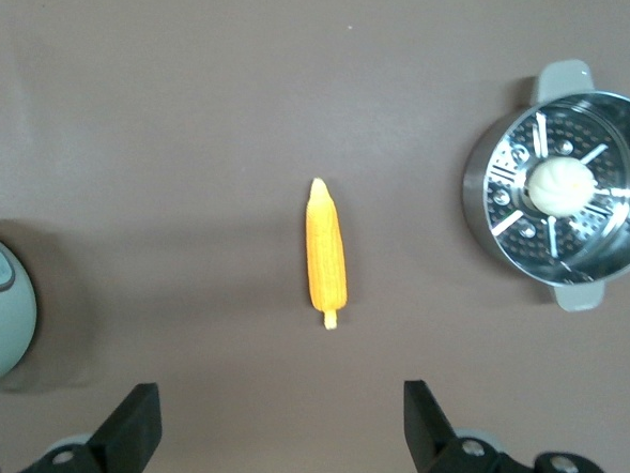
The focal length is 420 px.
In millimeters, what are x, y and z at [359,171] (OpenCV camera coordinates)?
(62, -90, 577)

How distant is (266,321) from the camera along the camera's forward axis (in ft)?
1.995

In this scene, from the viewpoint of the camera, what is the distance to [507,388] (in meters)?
0.622

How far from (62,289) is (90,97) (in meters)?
0.279

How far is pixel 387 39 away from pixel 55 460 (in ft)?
1.883

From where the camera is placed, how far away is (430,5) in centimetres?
54.4

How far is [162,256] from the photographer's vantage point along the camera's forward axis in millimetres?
594

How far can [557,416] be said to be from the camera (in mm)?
629

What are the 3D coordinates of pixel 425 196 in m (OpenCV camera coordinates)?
(0.154, -0.056, 0.581)

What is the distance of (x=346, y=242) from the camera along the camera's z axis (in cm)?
59.2

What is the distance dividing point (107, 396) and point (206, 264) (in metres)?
0.262

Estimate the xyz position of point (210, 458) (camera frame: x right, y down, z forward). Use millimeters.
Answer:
(-164, 346, 638)

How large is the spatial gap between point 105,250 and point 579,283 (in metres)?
0.643

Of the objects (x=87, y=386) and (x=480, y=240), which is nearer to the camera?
(x=480, y=240)

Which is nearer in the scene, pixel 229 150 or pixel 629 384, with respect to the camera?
pixel 229 150

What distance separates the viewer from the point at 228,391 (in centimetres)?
62.3

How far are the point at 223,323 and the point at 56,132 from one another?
35.7cm

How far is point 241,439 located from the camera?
24.96 inches

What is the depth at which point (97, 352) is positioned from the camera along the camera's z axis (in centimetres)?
61.4

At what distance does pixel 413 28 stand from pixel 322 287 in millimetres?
365

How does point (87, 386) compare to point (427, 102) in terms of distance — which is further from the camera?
point (87, 386)
